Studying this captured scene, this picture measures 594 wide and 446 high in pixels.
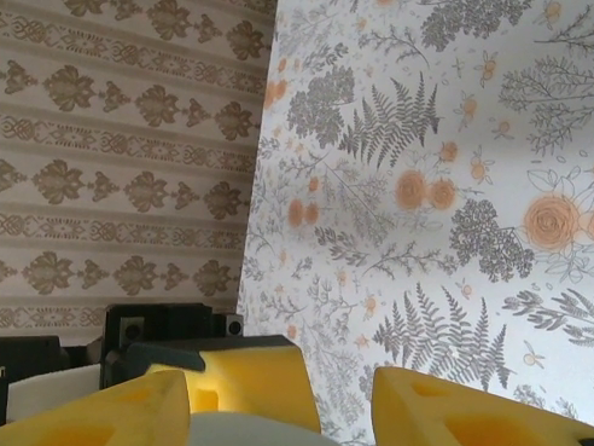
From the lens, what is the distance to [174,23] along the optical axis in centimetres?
75.1

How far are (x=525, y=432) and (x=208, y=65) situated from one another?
0.80 meters

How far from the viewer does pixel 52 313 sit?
72.1 centimetres

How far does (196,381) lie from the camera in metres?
0.14

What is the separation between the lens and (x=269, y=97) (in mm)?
755

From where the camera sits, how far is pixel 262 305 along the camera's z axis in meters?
0.72

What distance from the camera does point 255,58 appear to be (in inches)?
32.72

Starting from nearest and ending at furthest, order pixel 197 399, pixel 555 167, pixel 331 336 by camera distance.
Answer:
pixel 197 399, pixel 555 167, pixel 331 336

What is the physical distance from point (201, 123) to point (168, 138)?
0.06m

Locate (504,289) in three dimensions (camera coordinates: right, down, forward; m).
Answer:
(0.166, 0.053, 0.387)

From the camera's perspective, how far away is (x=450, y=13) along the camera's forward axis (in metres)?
0.45

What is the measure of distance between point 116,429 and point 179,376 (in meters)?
0.02

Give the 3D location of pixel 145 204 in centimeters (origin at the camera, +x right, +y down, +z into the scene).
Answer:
(-25.2, -3.0, 77.1)

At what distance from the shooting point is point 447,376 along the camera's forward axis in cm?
42.8

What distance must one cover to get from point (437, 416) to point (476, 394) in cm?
1.1

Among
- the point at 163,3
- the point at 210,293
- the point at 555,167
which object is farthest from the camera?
the point at 210,293

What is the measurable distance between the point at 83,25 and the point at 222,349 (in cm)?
70.2

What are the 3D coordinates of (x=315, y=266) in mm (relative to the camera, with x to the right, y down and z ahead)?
(24, 56, 613)

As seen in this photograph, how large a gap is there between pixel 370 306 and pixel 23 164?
53.4cm

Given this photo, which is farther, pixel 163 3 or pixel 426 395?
pixel 163 3

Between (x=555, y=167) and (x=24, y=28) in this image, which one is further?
(x=24, y=28)

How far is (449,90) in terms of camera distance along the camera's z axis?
447 millimetres

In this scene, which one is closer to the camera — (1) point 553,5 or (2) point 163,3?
(1) point 553,5
